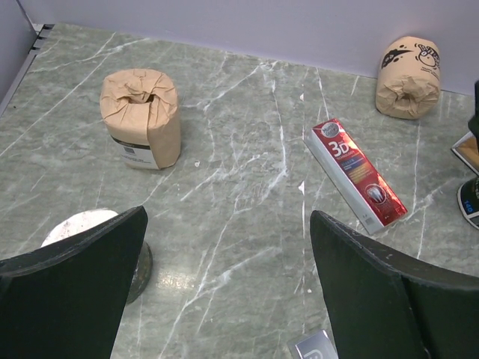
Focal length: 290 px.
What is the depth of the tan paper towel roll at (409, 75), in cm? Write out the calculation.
Real span ≈ 14.7 cm
Edges: (405, 118), (413, 37)
Span in the image = sqrt((413 - 405)^2 + (118 - 37)^2) = 81 px
Distance = focal length * real span / span in the image = 290 * 14.7 / 81 = 52.6 cm
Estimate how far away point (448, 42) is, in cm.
55.1
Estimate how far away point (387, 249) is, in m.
0.094
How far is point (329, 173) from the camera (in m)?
0.493
